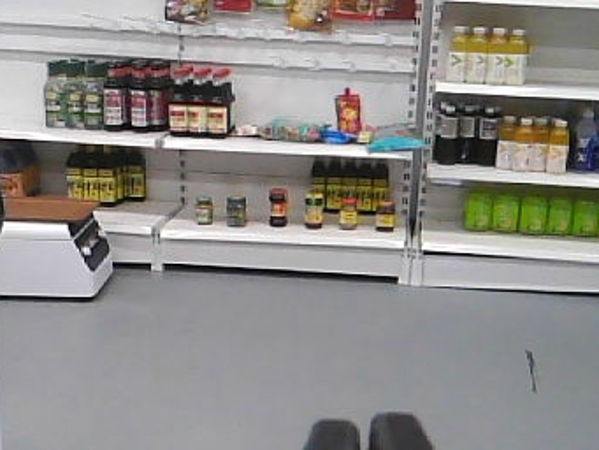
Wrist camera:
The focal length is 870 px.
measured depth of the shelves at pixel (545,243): 3.06 m
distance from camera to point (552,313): 2.75 m
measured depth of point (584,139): 2.97 m
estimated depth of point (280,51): 3.26 m
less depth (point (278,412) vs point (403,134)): point (278,412)
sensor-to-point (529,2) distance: 2.84 m
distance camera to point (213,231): 3.12 m
